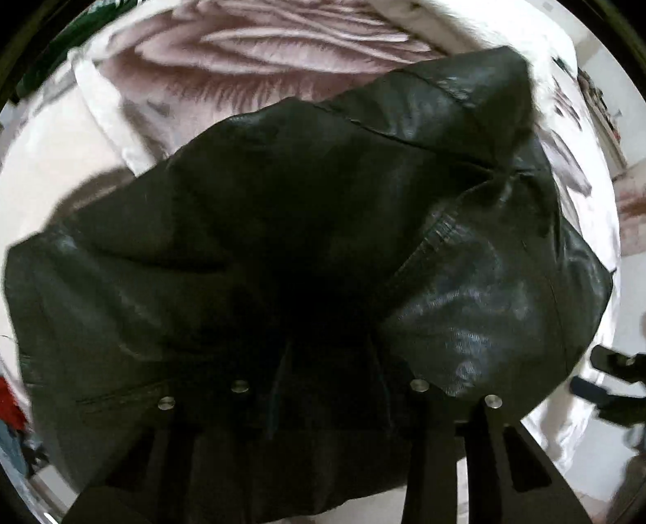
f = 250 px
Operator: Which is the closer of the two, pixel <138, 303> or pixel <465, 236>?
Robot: Out of pixel <138, 303> and pixel <465, 236>, closest to the camera is pixel <138, 303>.
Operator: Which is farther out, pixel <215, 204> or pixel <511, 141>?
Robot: Looking at pixel <215, 204> and pixel <511, 141>, the one further back is pixel <511, 141>.
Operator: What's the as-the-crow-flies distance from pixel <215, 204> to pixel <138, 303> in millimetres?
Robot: Going straight from pixel <215, 204> to pixel <138, 303> covers 62mm.
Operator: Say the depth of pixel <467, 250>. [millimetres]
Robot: The range from the camera to pixel <467, 250> is 129mm.
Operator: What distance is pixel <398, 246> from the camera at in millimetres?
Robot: Pixel <398, 246> is at a depth of 123mm.
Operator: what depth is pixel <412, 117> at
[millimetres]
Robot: Pixel <412, 117> appears at a camera distance of 141mm.
